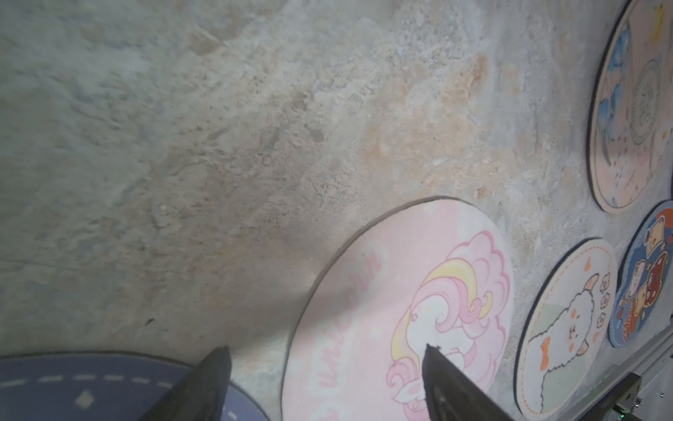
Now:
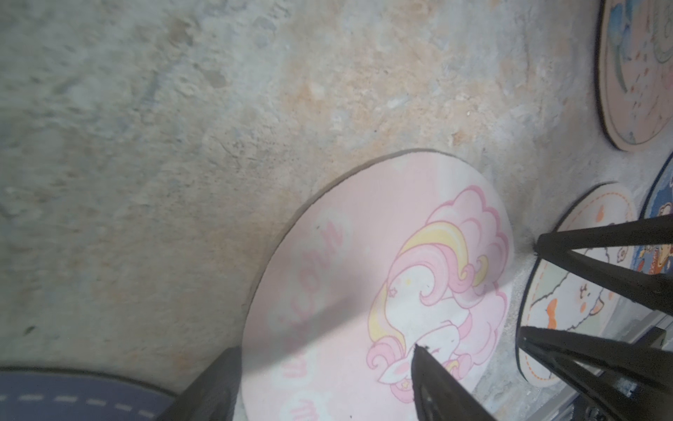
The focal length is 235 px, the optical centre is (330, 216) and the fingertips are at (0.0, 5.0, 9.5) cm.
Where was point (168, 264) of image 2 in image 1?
[258, 276]
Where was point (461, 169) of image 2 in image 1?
[477, 216]
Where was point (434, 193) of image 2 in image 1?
[455, 234]
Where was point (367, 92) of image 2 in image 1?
[419, 152]
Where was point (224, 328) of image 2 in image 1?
[288, 335]
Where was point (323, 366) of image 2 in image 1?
[351, 379]
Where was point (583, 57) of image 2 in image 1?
[578, 135]
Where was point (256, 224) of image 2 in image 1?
[326, 249]
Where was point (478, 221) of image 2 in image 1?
[487, 261]
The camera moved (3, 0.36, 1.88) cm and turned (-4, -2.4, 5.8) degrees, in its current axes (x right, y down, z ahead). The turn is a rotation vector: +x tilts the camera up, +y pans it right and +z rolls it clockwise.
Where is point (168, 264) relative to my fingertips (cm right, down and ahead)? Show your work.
In image 1: (258, 276)
Lens distortion: small
Without the rotation = (258, 276) rotated by (4, 2.4, -5.8) degrees = (275, 265)
Parallax in x = 275 − 168 = 107 px
Pixels from centre = 275 − 330 = -55 px
Depth = (focal length × move right − pixels from centre × move ahead) / parallax = (235 × 3 − (-55) × 1.88) / 107 = (705 − (-103.4)) / 107 = 808.4 / 107 = 7.6 cm
Right of the camera = (x − centre x) × depth / focal length = (168 − 330) × 7.6 / 235 = -5.2 cm
Down from the camera = (y − centre y) × depth / focal length = (264 − 216) × 7.6 / 235 = 1.6 cm
Offset = (right, down, depth) − fingertips = (-5.2, 1.6, 7.6) − (0.0, 5.0, 9.5) = (-5.2, -3.4, -1.9) cm
If I closed now, would that point be between the fingertips? no
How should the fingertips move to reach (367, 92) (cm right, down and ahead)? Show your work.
In image 1: (419, 152)
Lens distortion: small
Without the rotation = (419, 152) rotated by (4, 2.4, -5.8) degrees = (425, 123)
Parallax in x = 425 − 367 = 58 px
Pixels from centre = 425 − 330 = 95 px
Depth = (focal length × move right − pixels from centre × move ahead) / parallax = (235 × 3 − 95 × 1.88) / 58 = (705 − 178.6) / 58 = 526.4 / 58 = 9.1 cm
Right of the camera ≈ 1.5 cm
Down from the camera ≈ -4.5 cm
Offset = (right, down, depth) − fingertips = (1.5, -4.5, 9.1) − (0.0, 5.0, 9.5) = (1.5, -9.5, -0.4) cm
If I closed now, would that point be between the fingertips? no
